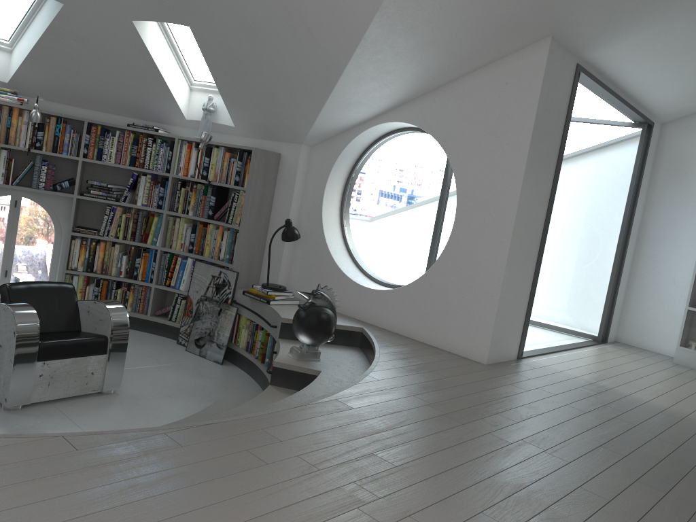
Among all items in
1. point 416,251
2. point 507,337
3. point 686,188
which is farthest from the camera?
point 416,251

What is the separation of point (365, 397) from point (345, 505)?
118 centimetres

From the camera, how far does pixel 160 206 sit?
6223 mm

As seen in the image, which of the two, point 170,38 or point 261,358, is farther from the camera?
point 170,38

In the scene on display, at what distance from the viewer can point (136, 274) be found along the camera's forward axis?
6248 mm

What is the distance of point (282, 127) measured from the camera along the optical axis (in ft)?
18.7

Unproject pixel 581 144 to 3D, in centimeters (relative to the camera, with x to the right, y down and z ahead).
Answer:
(1485, -626, 3831)

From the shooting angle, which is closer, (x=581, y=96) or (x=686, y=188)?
(x=686, y=188)

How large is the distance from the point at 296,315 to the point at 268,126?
2.26 meters

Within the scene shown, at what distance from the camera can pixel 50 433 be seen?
220cm

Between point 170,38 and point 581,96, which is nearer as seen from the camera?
point 170,38

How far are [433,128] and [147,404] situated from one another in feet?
10.1

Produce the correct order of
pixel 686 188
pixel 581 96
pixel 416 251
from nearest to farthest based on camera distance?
pixel 686 188, pixel 581 96, pixel 416 251

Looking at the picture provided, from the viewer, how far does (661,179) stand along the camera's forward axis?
6582 millimetres

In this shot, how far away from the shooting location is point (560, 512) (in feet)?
7.60

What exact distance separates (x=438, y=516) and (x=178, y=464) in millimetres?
936

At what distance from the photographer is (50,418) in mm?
3887

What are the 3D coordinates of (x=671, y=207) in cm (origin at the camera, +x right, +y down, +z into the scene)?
(349, -38, 650)

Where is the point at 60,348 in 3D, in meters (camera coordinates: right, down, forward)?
(-1.95, 0.71, 4.09)

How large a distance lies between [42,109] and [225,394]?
3.58 meters

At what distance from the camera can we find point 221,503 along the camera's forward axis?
194 centimetres

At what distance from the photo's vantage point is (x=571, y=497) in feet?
8.07

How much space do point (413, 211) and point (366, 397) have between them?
22.2 m
